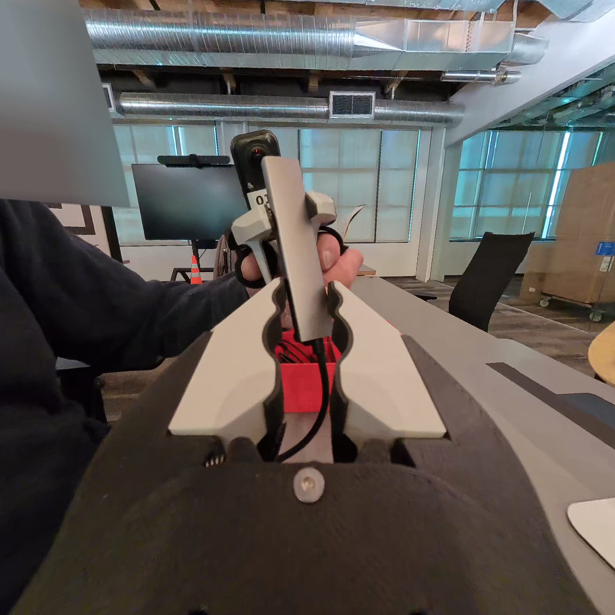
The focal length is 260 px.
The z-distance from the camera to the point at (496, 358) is 0.65m.
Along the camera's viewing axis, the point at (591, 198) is 2.78m out.
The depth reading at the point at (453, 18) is 2.72m.
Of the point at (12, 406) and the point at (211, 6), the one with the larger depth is the point at (211, 6).
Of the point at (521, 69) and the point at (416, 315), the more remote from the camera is the point at (521, 69).
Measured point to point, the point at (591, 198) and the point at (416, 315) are 3.41m apart.
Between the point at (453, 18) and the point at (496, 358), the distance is 3.94m.
